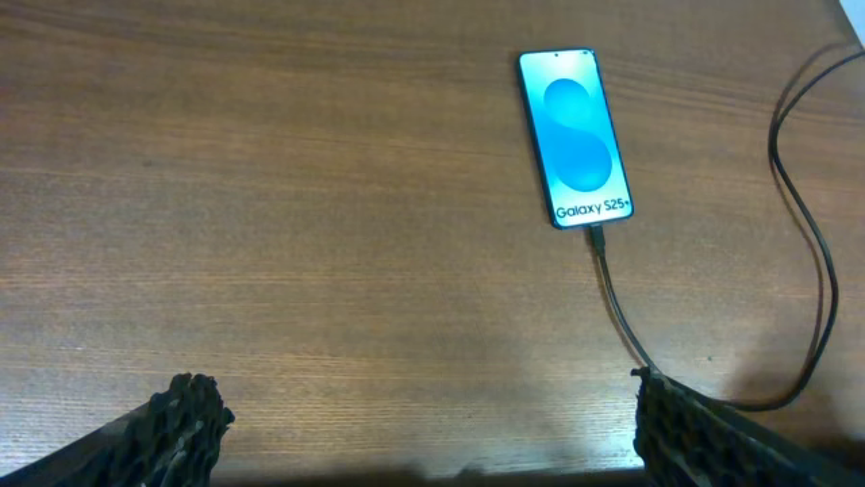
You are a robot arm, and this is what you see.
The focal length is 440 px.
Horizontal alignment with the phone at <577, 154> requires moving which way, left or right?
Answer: Right
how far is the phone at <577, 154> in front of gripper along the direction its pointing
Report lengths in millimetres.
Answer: Roughly 298 millimetres
